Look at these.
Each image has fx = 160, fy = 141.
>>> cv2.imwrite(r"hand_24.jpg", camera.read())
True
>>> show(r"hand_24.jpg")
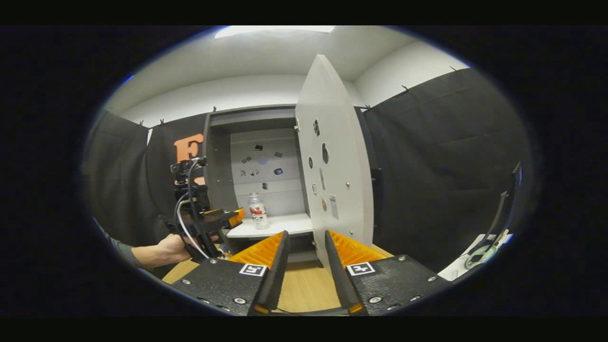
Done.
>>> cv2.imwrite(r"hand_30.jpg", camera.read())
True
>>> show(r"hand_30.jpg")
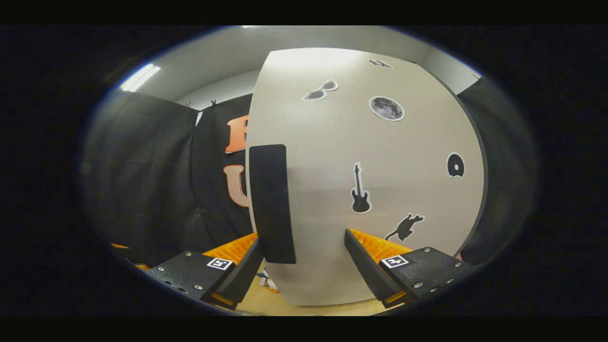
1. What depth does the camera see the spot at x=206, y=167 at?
Approx. 907 mm
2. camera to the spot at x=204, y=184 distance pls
Approx. 901 mm
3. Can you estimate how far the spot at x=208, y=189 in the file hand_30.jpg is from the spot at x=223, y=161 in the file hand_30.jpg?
Approx. 278 mm
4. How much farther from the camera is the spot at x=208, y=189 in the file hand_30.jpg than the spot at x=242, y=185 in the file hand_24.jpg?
121 mm
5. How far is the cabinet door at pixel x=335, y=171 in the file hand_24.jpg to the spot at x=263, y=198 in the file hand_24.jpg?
Approx. 652 mm
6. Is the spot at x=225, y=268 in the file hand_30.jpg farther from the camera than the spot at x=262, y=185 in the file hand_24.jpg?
No
